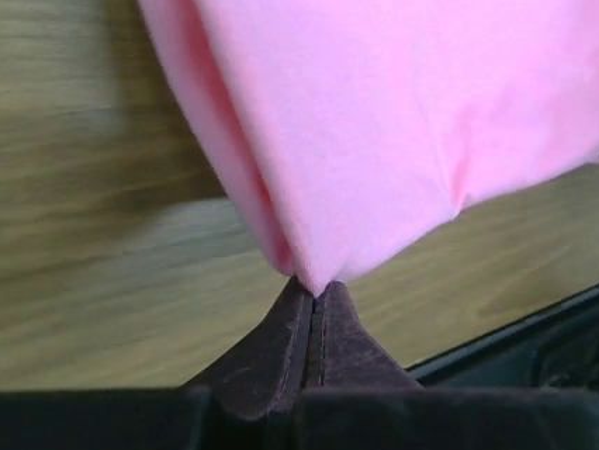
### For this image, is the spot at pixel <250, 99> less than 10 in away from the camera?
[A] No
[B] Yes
B

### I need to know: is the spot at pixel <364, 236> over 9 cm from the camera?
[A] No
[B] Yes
B

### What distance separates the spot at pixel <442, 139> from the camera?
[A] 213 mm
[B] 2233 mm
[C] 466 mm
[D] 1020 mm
A

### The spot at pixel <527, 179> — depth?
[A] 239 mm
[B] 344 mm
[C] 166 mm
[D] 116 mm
A

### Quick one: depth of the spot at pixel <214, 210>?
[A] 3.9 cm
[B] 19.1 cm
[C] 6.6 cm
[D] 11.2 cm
B

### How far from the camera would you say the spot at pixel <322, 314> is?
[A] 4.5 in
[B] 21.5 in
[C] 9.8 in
A

